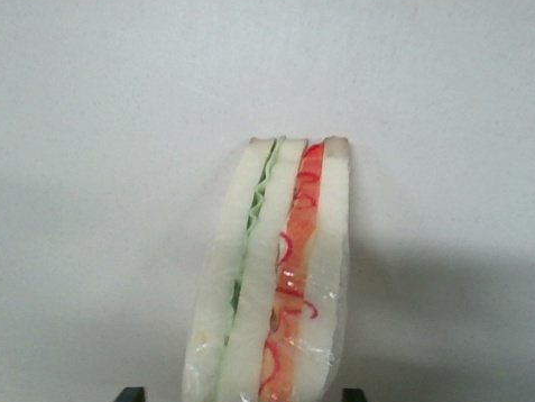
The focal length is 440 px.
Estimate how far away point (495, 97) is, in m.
0.187
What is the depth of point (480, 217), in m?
0.200
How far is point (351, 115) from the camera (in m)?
0.196
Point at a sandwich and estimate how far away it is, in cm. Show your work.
Location: (270, 325)
Endpoints: (193, 323), (341, 344)
Apparent span = sqrt((341 - 193)^2 + (344 - 323)^2) = 149 px
Physical span ≈ 5.0 cm
Distance from the camera = focal length * physical span / apparent span = 440 * 5.0 / 149 = 14.8 cm
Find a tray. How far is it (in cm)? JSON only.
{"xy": [478, 156], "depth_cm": 19.4}
